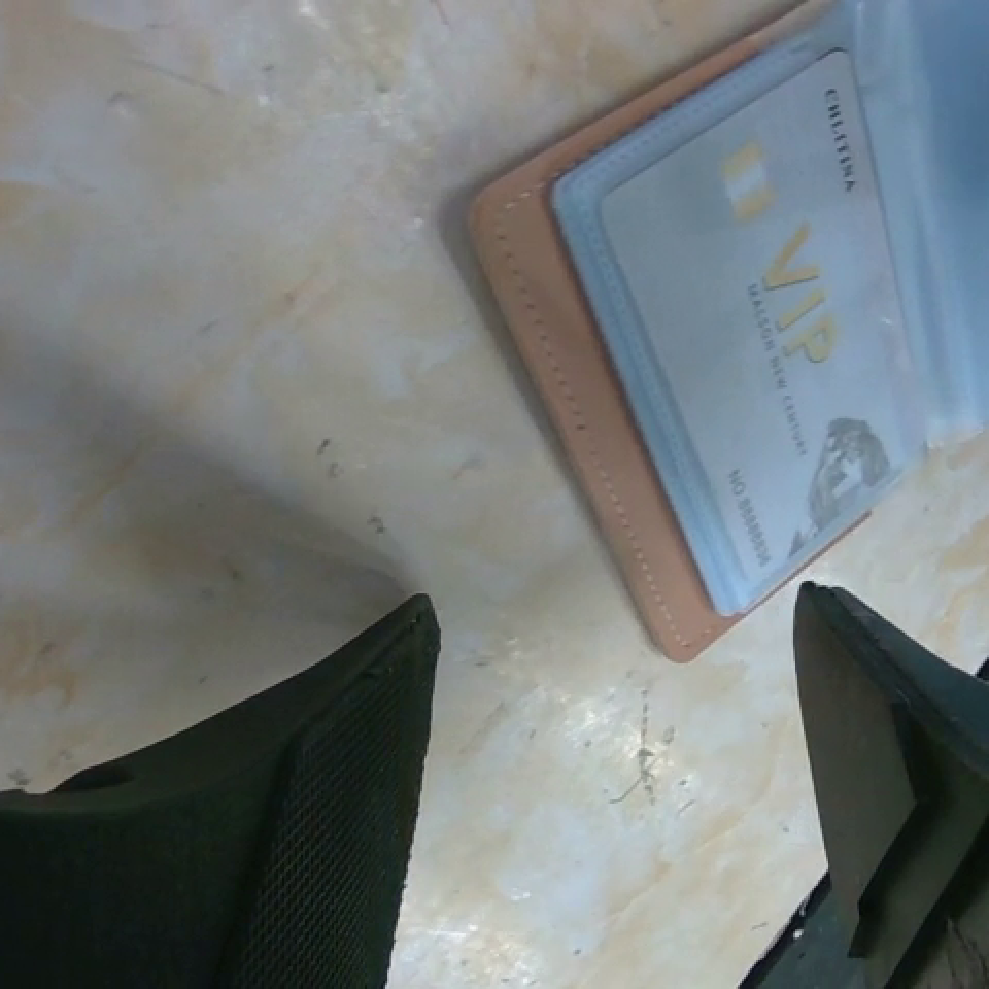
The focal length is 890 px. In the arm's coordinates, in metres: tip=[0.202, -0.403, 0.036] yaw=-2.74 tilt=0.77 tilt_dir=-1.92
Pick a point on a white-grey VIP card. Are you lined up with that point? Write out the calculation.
White-grey VIP card: at (744, 231)
Where the gripper would land if it went straight down: (564, 565)
Offset right in the image ≈ 0.030 m
Offset up in the image ≈ 0.059 m
Image right, in the arm's axes = (cos(yaw), sin(yaw)) = (cos(-2.74), sin(-2.74)) = (-0.920, -0.391)
Image up, in the arm's axes = (-sin(yaw), cos(yaw)) = (0.391, -0.920)
Move = offset right × image right + offset up × image up = 0.030 × (-0.920, -0.391) + 0.059 × (0.391, -0.920) = (-0.005, -0.066) m
New position = tip + move = (0.202, -0.403) + (-0.005, -0.066) = (0.197, -0.469) m
Distance to move = √((-0.005)² + (-0.066)²) = 0.066 m
Lined up (within 0.02 m)? 0.066 ≥ 0.02, so no
